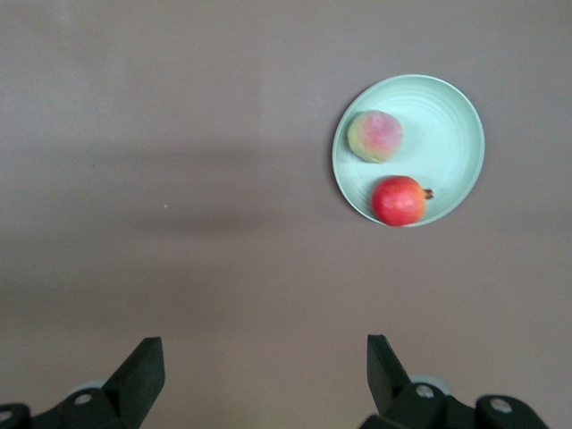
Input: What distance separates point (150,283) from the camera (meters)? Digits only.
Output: 0.597
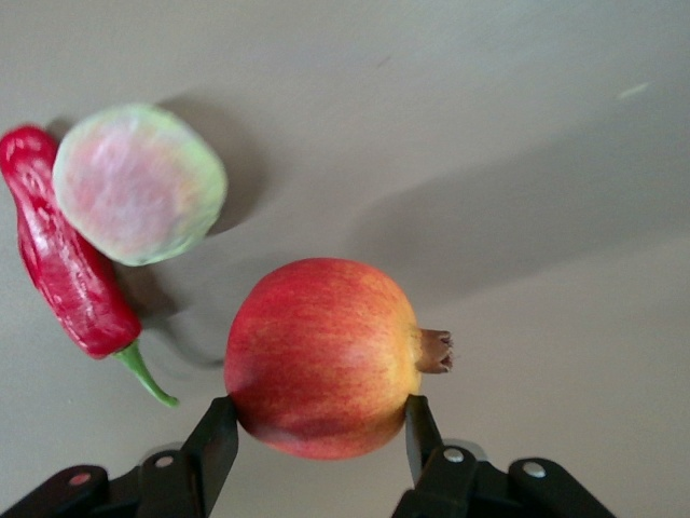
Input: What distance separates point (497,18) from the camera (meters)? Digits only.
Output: 0.203
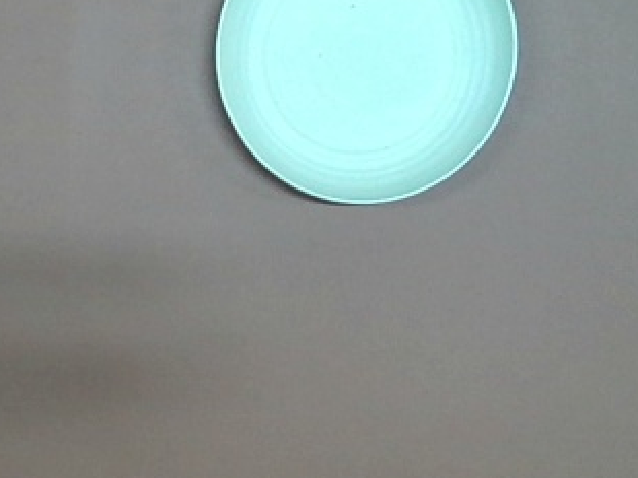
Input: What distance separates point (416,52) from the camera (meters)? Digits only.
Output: 0.626
